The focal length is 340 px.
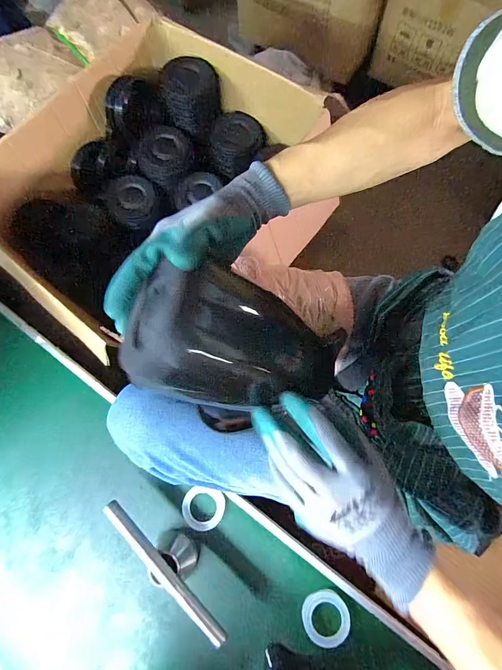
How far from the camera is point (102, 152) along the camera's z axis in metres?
0.792

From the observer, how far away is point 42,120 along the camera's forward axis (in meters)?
0.723

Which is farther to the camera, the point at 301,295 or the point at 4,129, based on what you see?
the point at 4,129

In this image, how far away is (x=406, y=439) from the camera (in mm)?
382

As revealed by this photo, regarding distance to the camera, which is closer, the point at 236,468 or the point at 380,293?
the point at 236,468

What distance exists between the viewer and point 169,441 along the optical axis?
15.07 inches

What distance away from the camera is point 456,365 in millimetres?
308

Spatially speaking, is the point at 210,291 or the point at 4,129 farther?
the point at 4,129

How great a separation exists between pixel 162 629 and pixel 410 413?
41.5 cm

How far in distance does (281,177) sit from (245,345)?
6.72 inches

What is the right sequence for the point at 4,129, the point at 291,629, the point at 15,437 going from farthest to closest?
the point at 4,129
the point at 15,437
the point at 291,629

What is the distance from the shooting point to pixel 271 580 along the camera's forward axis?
1.522 feet

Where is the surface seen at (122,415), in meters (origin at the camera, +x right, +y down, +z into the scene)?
(-0.147, 0.091, 0.390)

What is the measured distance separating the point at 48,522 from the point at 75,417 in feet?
0.474

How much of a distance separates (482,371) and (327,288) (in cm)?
22.6

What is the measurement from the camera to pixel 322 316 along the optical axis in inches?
17.51

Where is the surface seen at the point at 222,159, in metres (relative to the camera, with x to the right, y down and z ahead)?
(-0.069, -0.431, 0.829)

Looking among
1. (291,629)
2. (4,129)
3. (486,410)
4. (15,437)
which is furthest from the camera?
(4,129)

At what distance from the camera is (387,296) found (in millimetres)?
456

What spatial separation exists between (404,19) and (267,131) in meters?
0.906

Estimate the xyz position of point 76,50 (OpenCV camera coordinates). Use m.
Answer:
(-0.465, -0.756, 0.899)

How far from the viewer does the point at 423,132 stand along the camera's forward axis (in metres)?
0.324

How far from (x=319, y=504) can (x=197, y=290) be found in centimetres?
20.6
